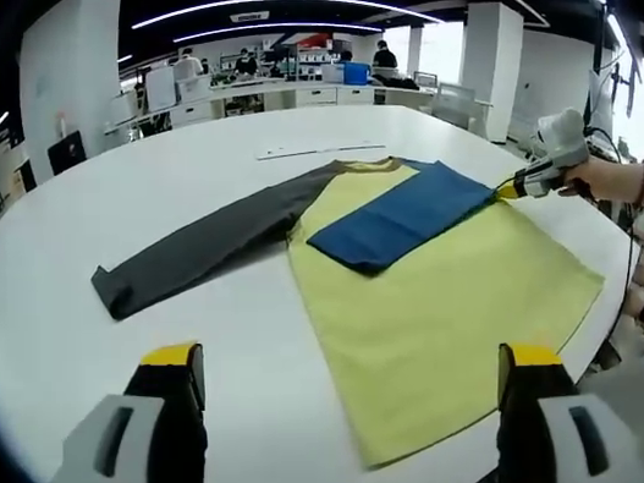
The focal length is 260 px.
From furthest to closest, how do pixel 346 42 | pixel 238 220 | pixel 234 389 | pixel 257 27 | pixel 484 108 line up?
1. pixel 257 27
2. pixel 346 42
3. pixel 484 108
4. pixel 238 220
5. pixel 234 389

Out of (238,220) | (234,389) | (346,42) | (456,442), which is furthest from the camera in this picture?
(346,42)

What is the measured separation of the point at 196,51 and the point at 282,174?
23.416 ft

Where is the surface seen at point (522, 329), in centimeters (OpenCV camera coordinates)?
(18.3, 8.3, 17.5)

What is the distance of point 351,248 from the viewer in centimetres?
26.9

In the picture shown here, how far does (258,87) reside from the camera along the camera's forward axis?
7.754 ft

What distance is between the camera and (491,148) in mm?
624

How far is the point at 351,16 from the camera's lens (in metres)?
4.893

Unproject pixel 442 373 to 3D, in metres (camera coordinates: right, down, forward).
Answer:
(0.087, 0.099, 0.158)

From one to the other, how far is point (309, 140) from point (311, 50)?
6227 mm

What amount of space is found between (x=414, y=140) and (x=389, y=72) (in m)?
3.462

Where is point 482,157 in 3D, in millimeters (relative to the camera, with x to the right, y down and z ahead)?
(404, -217, 541)

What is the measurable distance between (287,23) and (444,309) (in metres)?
7.375

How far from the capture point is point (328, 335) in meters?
0.193

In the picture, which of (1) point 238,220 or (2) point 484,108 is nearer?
(1) point 238,220

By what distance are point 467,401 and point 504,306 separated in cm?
10.9

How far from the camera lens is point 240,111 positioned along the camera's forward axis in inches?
168.50

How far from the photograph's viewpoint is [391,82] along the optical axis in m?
2.365

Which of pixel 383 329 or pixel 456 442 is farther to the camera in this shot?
pixel 383 329

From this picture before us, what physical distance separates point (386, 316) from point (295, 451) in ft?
0.430

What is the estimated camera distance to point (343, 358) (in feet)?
0.580

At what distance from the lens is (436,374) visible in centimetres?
15.8

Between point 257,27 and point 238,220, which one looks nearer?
point 238,220
